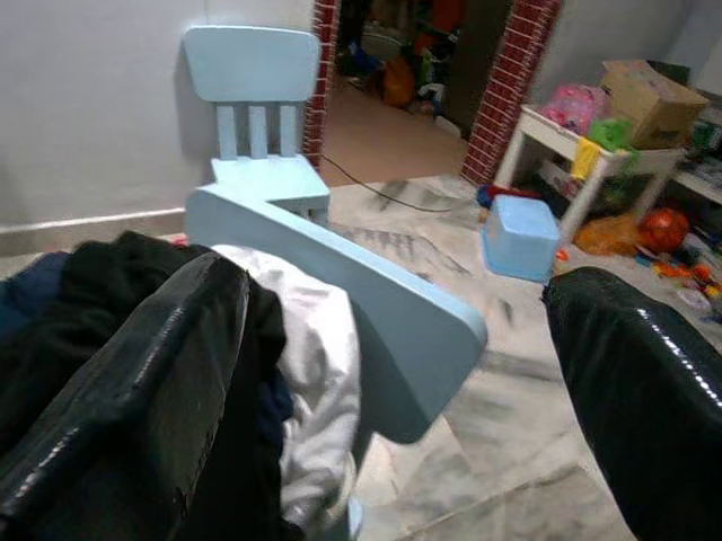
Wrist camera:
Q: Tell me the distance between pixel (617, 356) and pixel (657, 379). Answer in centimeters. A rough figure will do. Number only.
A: 1
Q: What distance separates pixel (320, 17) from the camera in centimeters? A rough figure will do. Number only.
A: 130
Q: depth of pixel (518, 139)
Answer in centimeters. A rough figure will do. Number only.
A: 194
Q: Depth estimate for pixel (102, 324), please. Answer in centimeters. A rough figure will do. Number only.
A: 27
